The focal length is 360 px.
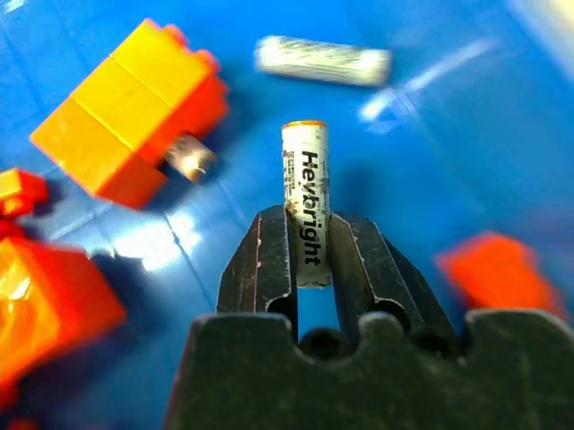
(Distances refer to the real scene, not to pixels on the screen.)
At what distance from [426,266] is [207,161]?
0.093 metres

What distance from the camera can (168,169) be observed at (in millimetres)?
149

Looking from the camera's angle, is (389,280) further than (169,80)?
No

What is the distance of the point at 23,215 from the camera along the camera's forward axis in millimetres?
147

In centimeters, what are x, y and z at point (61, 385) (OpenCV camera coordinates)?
(-8.3, 6.5, 13.2)

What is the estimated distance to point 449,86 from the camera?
0.151 m

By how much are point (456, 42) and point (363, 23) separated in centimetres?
4.1

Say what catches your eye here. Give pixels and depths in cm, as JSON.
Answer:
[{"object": "battery", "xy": [307, 198], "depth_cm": 11.1}]

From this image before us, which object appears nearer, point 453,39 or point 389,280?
point 389,280

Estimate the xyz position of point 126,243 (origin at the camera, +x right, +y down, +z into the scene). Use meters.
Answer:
(-0.064, 0.012, 0.144)

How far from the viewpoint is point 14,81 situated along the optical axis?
6.54 inches

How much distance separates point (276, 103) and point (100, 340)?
120mm

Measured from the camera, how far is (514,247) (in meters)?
0.124

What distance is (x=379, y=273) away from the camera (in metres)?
0.071

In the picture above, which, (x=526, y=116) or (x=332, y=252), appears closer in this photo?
(x=332, y=252)

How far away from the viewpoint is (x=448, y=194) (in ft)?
0.461

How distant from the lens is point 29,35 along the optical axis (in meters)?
0.172

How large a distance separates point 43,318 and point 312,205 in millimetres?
86
